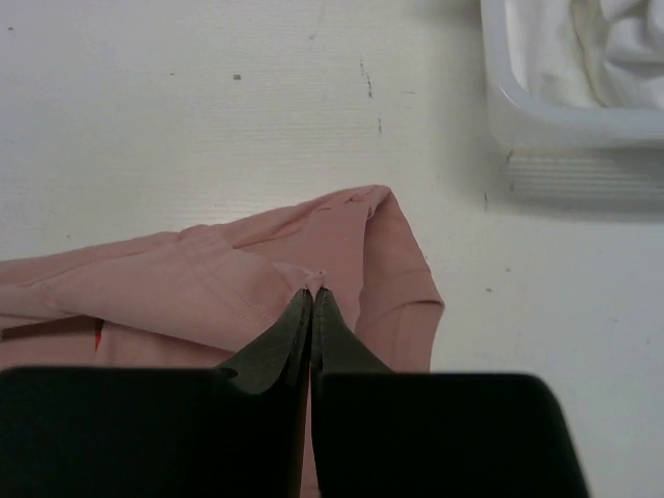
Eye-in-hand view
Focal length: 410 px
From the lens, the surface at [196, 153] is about 33 cm away.
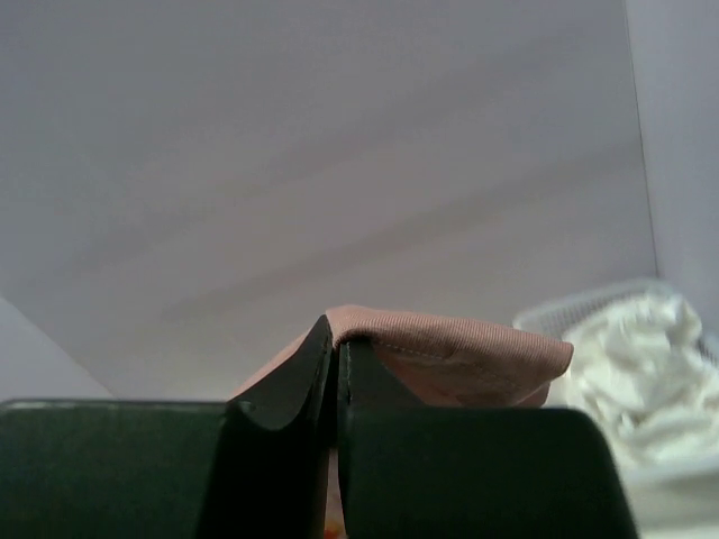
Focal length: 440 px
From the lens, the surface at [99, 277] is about 86 cm away.
